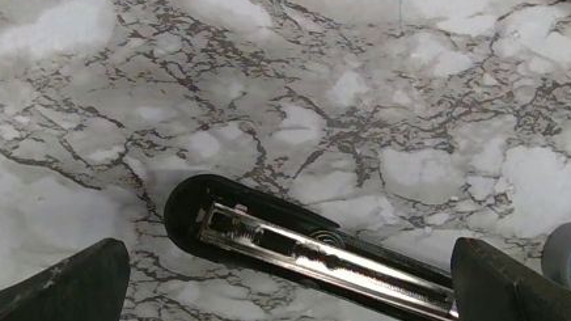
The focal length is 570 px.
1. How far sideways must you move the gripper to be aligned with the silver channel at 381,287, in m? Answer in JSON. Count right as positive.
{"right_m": 0.030}
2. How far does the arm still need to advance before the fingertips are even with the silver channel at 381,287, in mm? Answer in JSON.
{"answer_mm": 21}
